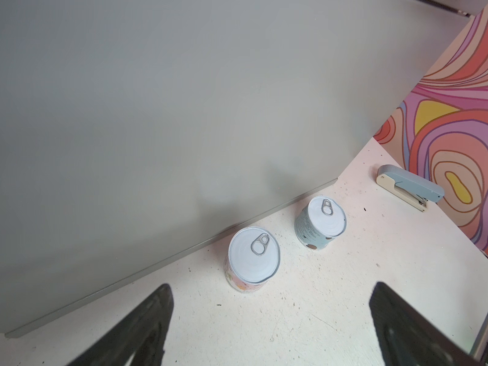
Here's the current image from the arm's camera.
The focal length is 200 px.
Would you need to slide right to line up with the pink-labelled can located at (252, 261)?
no
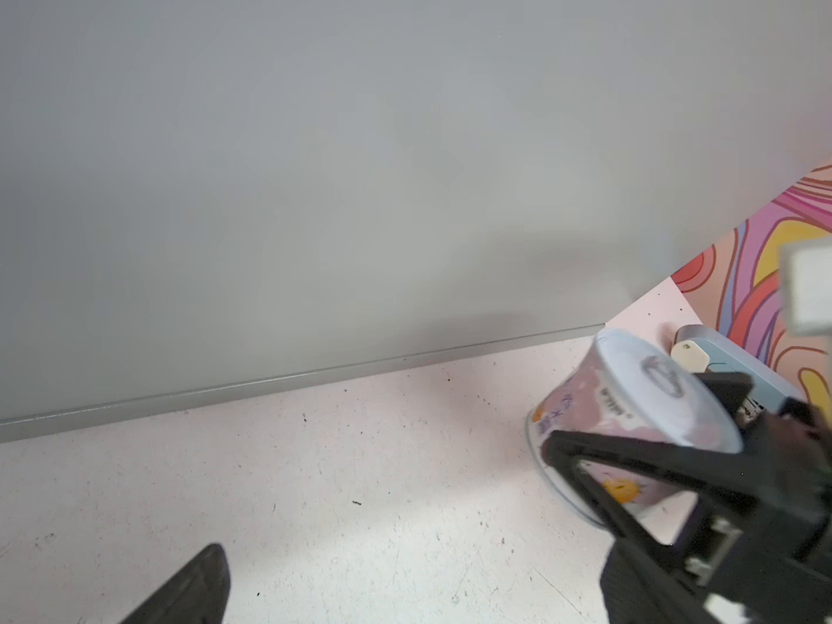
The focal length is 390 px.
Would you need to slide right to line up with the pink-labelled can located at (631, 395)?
yes
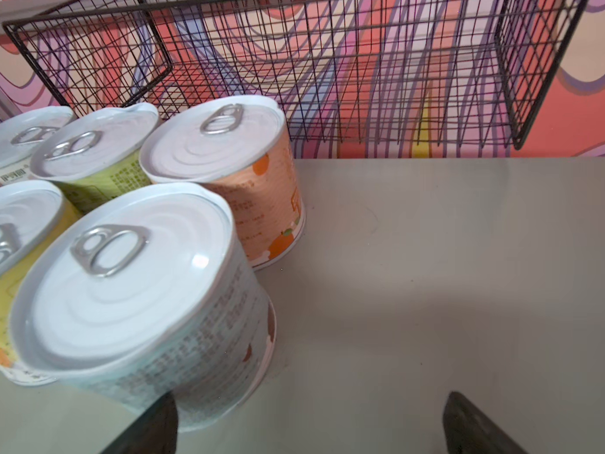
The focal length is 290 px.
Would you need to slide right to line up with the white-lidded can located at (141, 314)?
no
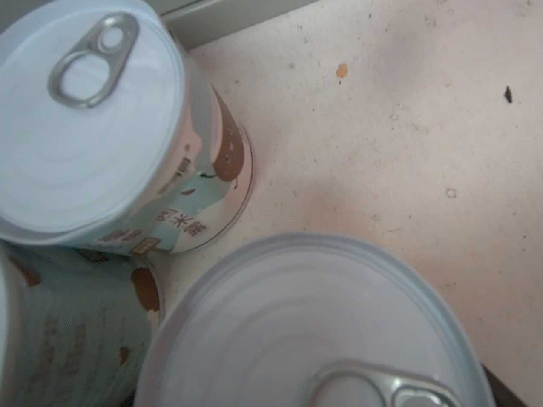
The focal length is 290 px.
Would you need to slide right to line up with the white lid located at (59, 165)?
no
